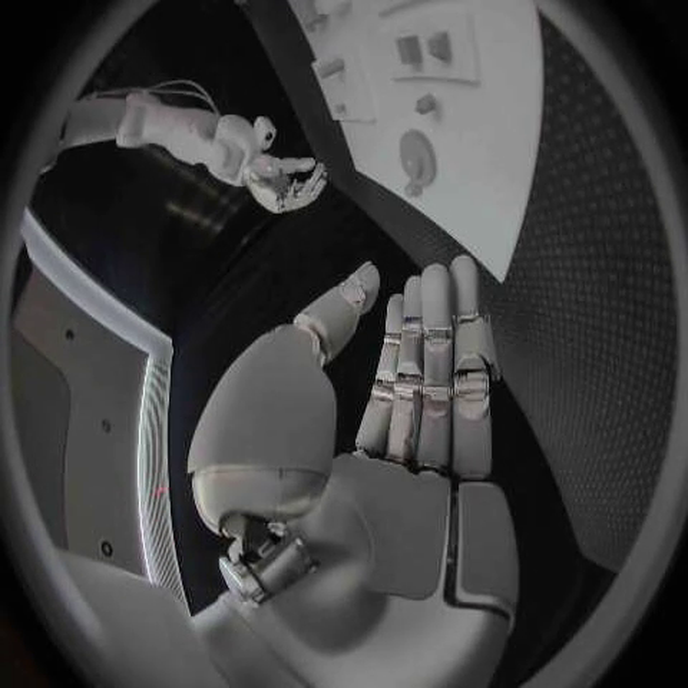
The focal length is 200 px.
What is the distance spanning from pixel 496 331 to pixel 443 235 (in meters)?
0.143

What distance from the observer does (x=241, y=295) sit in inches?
41.89

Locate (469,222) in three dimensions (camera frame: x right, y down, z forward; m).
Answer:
(0.147, -0.118, 0.189)

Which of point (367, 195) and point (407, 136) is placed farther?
point (367, 195)

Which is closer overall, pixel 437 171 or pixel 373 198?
pixel 437 171

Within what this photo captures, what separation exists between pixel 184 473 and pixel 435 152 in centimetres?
145.7

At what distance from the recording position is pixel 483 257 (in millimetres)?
196

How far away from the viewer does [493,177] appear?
12.3cm

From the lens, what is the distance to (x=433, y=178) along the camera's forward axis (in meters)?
0.194

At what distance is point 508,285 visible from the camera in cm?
17.8

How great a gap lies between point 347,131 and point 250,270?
40.16 inches

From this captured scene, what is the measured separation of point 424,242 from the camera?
1.083 ft

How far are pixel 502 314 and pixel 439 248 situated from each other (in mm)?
136

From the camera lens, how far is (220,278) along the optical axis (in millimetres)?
1290

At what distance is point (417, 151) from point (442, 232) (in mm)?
111

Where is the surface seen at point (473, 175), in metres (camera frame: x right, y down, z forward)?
(0.128, -0.138, 0.143)

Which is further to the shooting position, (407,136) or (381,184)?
(381,184)

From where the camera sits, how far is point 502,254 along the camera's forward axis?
16.4cm

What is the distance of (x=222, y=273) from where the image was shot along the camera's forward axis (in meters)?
1.290

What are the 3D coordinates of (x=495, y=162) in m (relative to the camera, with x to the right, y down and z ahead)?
(0.131, -0.130, 0.112)

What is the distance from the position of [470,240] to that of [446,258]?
3.27 inches
